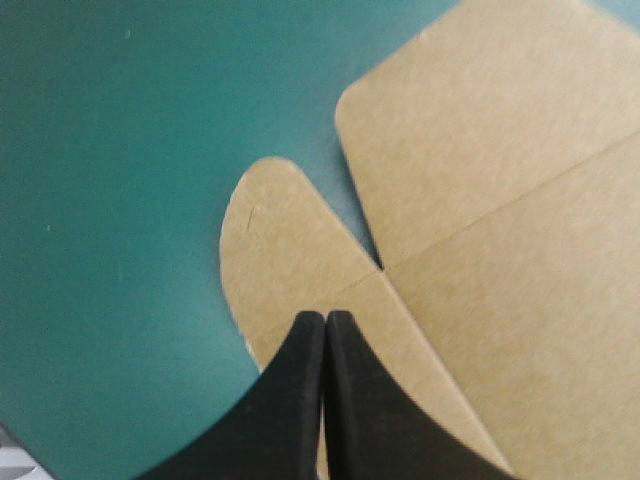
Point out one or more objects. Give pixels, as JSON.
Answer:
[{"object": "larger panel", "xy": [480, 150]}]

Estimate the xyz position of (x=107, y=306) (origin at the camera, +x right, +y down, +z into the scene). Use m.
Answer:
(-0.134, 0.057, 0.315)

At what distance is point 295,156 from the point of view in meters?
0.32

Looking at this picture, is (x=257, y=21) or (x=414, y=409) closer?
(x=414, y=409)

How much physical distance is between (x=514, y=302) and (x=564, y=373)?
0.04m

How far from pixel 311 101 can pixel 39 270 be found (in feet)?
0.68

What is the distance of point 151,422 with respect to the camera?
0.30m

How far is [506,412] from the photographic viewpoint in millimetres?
268

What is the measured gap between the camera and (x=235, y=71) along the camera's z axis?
0.33m

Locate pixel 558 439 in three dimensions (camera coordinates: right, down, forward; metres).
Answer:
(0.125, 0.116, 0.260)

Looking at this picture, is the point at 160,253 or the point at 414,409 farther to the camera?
the point at 160,253

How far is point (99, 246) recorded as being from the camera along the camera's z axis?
31.9 centimetres

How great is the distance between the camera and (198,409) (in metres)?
0.30

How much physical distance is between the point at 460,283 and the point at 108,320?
0.22 metres

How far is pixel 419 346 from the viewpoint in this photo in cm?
28.9

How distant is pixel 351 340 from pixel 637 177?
23.3 cm

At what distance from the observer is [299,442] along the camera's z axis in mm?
68

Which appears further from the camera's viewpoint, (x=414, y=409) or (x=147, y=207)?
(x=147, y=207)
